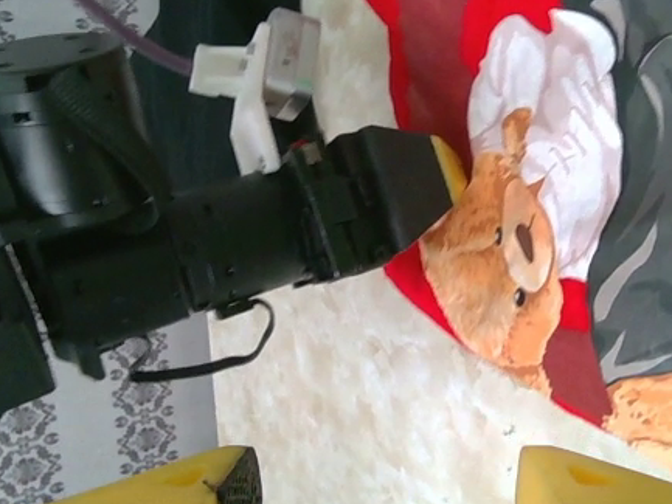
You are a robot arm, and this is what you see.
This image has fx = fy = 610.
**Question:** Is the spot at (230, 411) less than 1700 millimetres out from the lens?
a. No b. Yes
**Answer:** b.

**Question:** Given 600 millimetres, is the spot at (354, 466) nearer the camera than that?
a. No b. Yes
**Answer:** b.

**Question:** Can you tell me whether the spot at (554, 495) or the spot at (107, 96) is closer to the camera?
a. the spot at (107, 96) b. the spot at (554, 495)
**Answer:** b.

